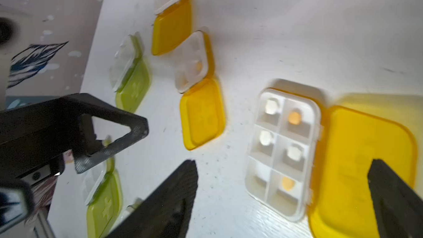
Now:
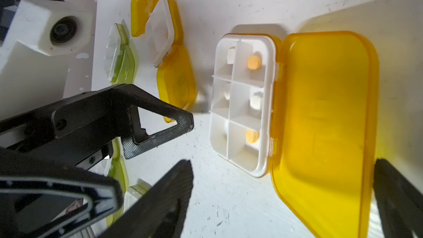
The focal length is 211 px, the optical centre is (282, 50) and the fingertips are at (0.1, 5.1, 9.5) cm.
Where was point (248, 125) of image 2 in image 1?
[285, 173]
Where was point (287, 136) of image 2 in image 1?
[323, 189]
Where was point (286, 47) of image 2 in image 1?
[329, 113]
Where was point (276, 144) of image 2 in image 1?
[313, 194]
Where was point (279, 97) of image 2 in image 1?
[319, 154]
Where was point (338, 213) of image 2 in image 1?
out of view
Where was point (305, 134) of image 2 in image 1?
[341, 190]
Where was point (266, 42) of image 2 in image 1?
[311, 105]
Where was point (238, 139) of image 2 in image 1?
[273, 184]
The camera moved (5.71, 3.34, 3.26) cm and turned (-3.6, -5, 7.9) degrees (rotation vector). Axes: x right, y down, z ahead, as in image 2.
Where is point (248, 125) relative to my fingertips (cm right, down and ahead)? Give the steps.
In image 1: (285, 173)
Lens distortion: small
Corrected for the turn = (285, 173) rotated by (3.6, 5, -7.9) degrees = (319, 154)
Shift in x = 319 - 248 = 71 px
Pixels from centre = 319 - 282 = 37 px
Depth = (focal length · move right - pixels from centre · move ahead) / shift = (211 · 5.71 - 37 · 3.26) / 71 = (1204.81 - 120.62) / 71 = 1084.19 / 71 = 15.3 cm
Right of the camera ≈ -2.5 cm
Down from the camera ≈ 5.0 cm
Offset = (right, down, depth) - fingertips = (-2.5, 5.0, 15.3) - (0.1, 5.1, 9.5) = (-2.6, -0.1, 5.8) cm
Between the fingers? no
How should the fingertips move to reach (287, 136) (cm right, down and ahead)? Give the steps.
In image 1: (323, 189)
Lens distortion: small
Corrected for the turn = (323, 189) rotated by (3.6, 5, -7.9) degrees = (358, 166)
Shift in x = 358 - 287 = 71 px
Pixels from centre = 358 - 282 = 76 px
Depth = (focal length · move right - pixels from centre · move ahead) / shift = (211 · 5.71 - 76 · 3.26) / 71 = (1204.81 - 247.76) / 71 = 957.05 / 71 = 13.5 cm
Right of the camera ≈ 0.3 cm
Down from the camera ≈ 5.1 cm
Offset = (right, down, depth) - fingertips = (0.3, 5.1, 13.5) - (0.1, 5.1, 9.5) = (0.2, 0.0, 4.0) cm
Between the fingers? no
